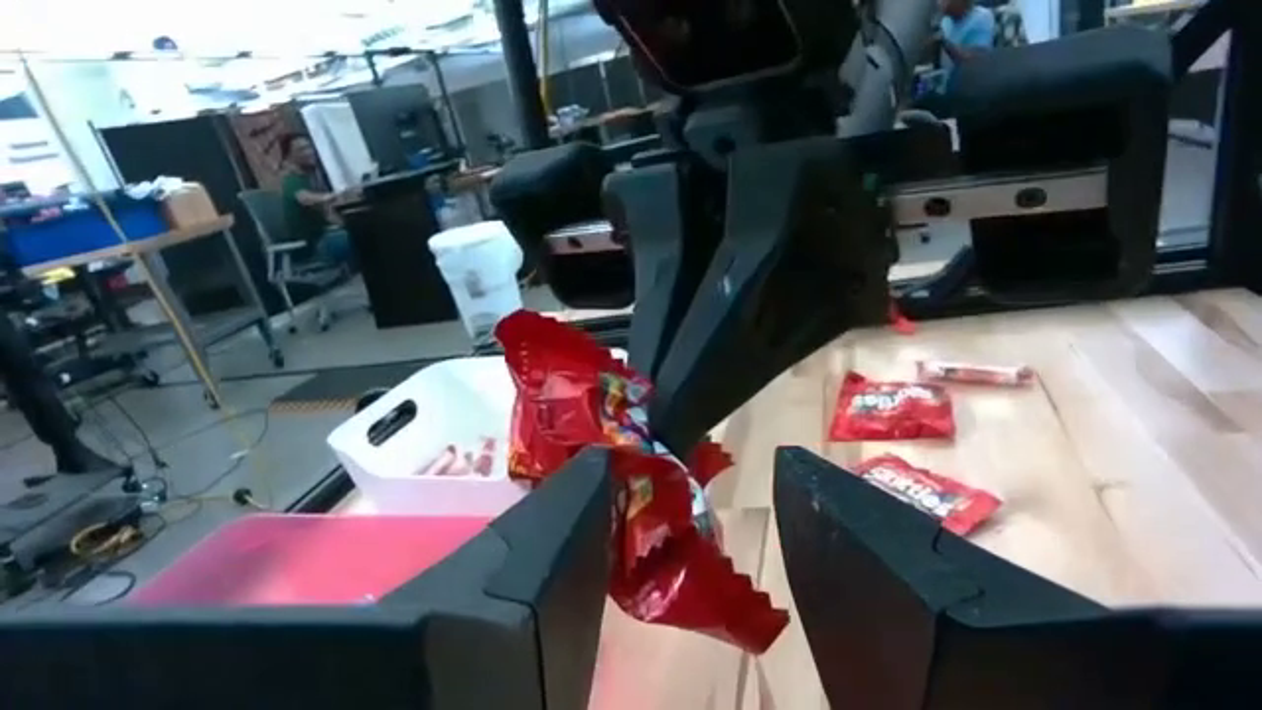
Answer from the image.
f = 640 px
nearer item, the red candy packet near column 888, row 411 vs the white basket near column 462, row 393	red candy packet
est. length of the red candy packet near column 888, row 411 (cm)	7.6
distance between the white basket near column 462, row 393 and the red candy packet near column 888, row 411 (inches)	13.4
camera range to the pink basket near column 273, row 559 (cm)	40.0
